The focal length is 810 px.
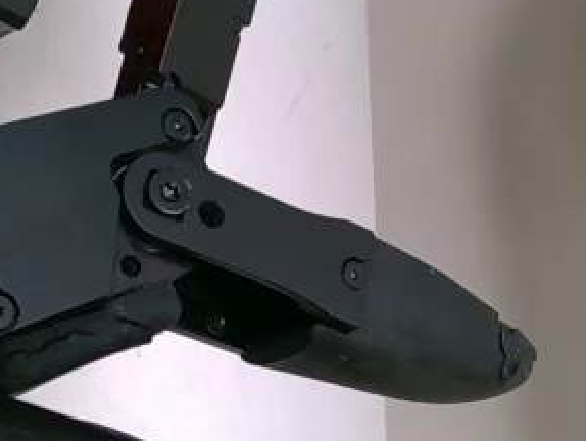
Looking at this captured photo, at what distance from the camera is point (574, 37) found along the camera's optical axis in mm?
1024

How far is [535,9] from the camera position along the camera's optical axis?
1.072m

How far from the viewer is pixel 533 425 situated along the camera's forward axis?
81.5 centimetres

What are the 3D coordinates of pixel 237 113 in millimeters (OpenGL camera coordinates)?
(-37, 69, -532)

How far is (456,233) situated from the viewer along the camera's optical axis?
962 mm

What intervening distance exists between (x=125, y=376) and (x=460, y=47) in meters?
0.855

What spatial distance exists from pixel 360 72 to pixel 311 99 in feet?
0.609

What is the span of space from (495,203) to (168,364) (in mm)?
656

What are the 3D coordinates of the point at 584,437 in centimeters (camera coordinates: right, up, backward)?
(28.3, -21.3, -78.8)

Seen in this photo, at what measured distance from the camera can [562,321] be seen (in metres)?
0.855

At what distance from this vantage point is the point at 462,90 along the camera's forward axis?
3.471 feet

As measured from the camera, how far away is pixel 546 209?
0.926 m

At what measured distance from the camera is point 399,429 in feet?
2.869

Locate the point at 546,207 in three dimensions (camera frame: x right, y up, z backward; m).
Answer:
(0.281, 0.013, -0.928)

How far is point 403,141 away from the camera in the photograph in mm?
1060

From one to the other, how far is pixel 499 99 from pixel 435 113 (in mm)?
79

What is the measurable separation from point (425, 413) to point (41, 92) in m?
0.646

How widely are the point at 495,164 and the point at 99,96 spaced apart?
693mm
